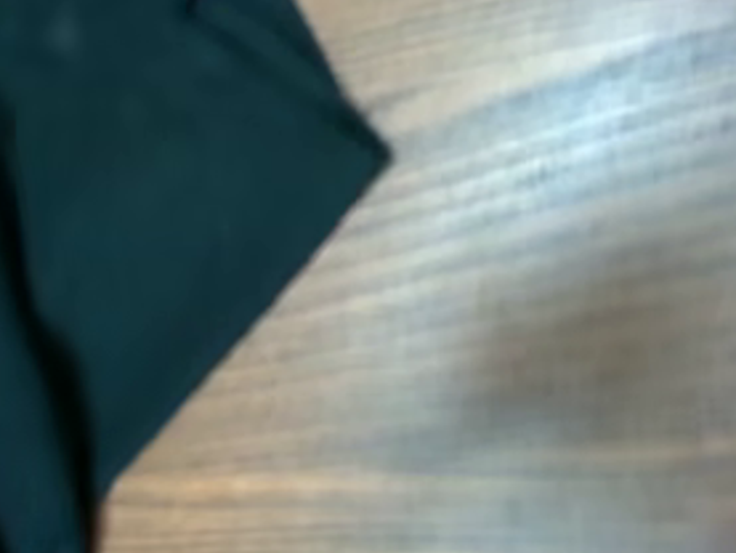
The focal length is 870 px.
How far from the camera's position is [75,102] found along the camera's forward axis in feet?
0.958

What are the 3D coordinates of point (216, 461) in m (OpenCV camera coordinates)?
(-0.053, 0.065, 0.301)

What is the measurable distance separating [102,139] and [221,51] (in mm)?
51

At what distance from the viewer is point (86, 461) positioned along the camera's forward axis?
1.010ft

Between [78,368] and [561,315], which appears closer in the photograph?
[561,315]

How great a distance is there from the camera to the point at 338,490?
29.0 cm

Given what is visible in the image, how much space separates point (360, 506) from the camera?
0.288 meters

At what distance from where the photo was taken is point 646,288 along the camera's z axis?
260 millimetres

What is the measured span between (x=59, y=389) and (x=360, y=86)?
5.82 inches

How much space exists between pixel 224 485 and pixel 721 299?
174 millimetres

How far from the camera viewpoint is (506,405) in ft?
0.896

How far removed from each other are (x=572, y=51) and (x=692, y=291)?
0.263ft

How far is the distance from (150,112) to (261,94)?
3.9 cm

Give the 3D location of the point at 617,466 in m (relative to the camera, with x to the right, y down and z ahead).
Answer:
(0.076, 0.058, 0.265)

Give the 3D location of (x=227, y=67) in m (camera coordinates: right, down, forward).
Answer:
(-0.046, -0.069, 0.282)

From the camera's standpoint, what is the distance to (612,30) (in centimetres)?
25.9

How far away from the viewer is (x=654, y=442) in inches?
10.31

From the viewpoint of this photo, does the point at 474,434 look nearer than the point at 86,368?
Yes

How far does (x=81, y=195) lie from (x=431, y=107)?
0.123m

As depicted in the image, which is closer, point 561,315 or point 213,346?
point 561,315

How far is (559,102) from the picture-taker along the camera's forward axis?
10.39 inches
